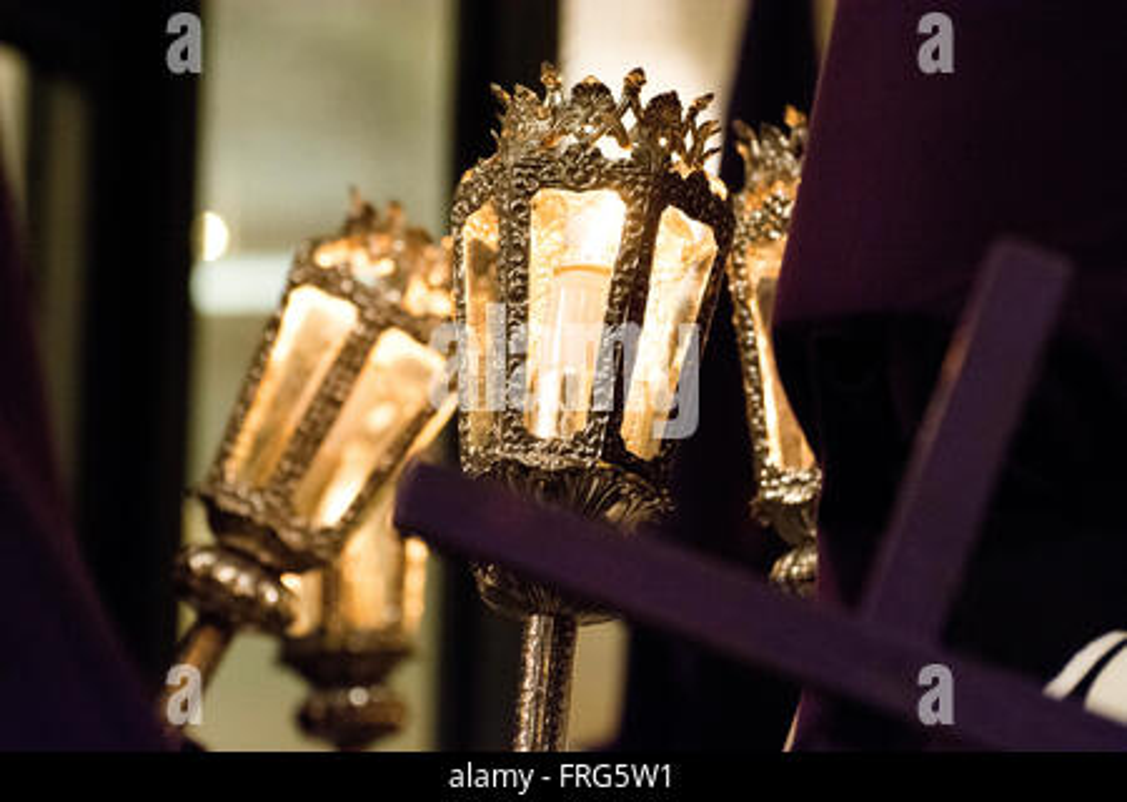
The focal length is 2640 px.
The distance between the lens and the crown-shaped lantern finial near (604, 121) is 1.69 m.
Physically, the crown-shaped lantern finial near (604, 121) is about 0.14 m in length.
The distance between the lens and the lantern glass pane near (667, 327) is 1.70 m.
